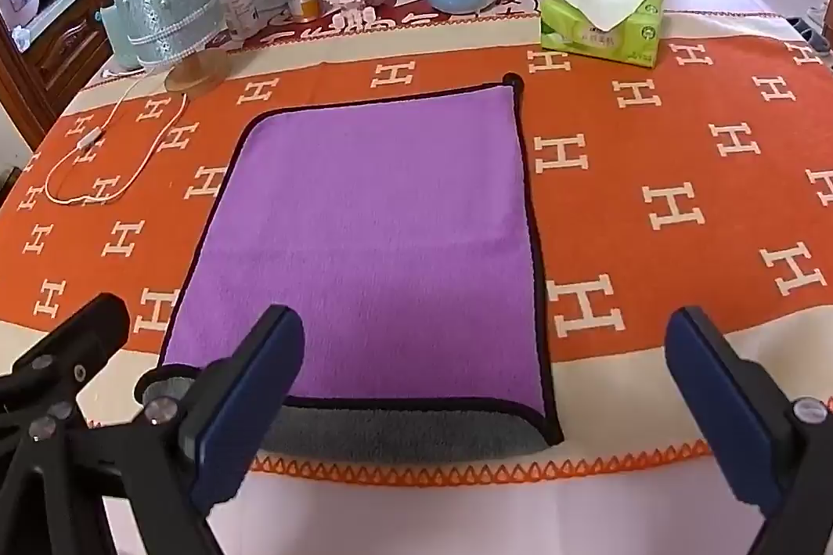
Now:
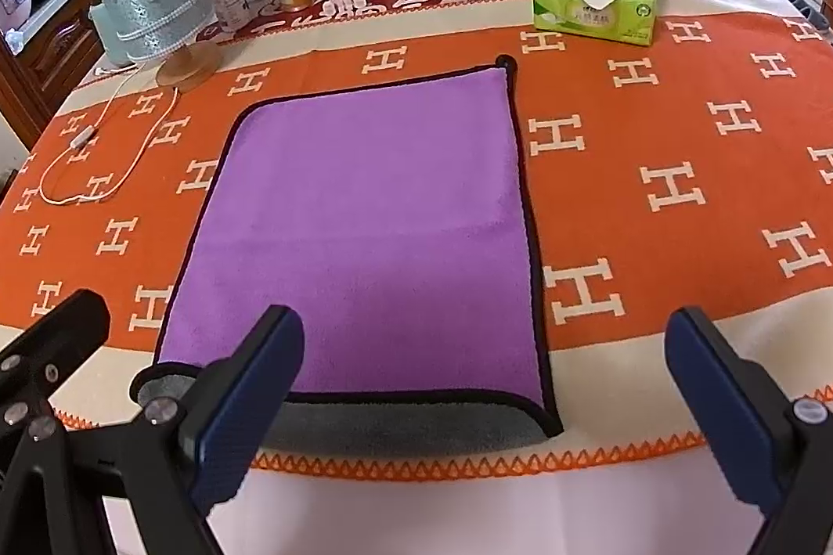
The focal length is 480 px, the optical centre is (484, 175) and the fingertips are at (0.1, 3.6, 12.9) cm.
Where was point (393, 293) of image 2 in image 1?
[397, 304]
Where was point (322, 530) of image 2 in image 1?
[324, 534]
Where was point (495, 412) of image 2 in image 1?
[497, 421]
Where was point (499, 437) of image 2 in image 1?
[501, 446]
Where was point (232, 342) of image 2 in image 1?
[232, 344]
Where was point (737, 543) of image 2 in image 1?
[734, 548]
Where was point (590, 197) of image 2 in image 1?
[593, 215]
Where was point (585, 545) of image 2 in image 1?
[582, 552]
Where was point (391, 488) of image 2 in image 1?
[392, 493]
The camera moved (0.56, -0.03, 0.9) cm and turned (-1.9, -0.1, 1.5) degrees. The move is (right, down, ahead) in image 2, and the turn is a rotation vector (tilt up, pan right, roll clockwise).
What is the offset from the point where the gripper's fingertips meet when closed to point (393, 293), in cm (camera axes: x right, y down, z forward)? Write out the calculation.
Same point in image 1: (397, 304)
Lens distortion: small
Corrected for the turn = (397, 304) rotated by (1.9, 0.1, -1.5) degrees = (402, 289)
Parallax in x = 402 - 393 = 9 px, too small to triangulate
Depth by eye ~ 31.8 cm
Right of the camera ~ -6.2 cm
Down from the camera ~ 8.1 cm
From the fingertips = (right, down, depth) - fingertips = (-6.2, 8.1, 31.8) - (0.1, 3.6, 12.9) = (-6.3, 4.5, 18.9) cm
Between the fingers? no
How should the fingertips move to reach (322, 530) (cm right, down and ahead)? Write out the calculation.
Same point in image 1: (324, 534)
Lens distortion: too large to triangulate
Depth by eye ~ 21.5 cm
Right of the camera ~ -9.6 cm
Down from the camera ~ 21.1 cm
From the fingertips = (right, down, depth) - fingertips = (-9.6, 21.1, 21.5) - (0.1, 3.6, 12.9) = (-9.7, 17.5, 8.6) cm
Between the fingers? no
